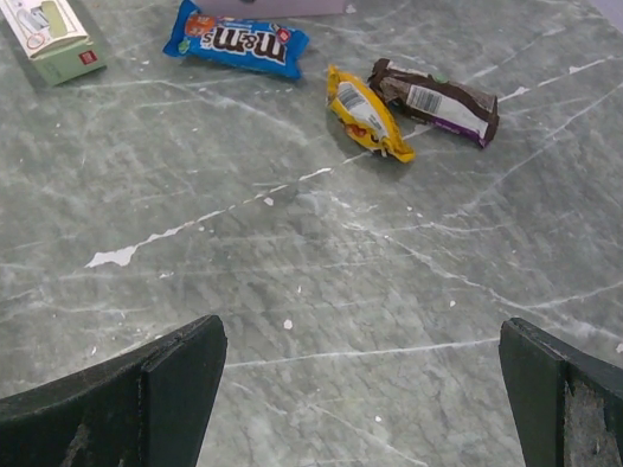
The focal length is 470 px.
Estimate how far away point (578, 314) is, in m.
0.382
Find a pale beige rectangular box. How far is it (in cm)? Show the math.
Position in the image: (45, 30)
Edges: (20, 43), (74, 13)
Span in the image = sqrt((74 - 20)**2 + (43 - 13)**2) = 62 px
Real span ~ 5.3 cm
Distance from the camera = focal length * real span / span in the image = 470 * 5.3 / 62 = 40.2 cm
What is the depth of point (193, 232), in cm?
38.4
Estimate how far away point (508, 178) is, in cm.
43.3
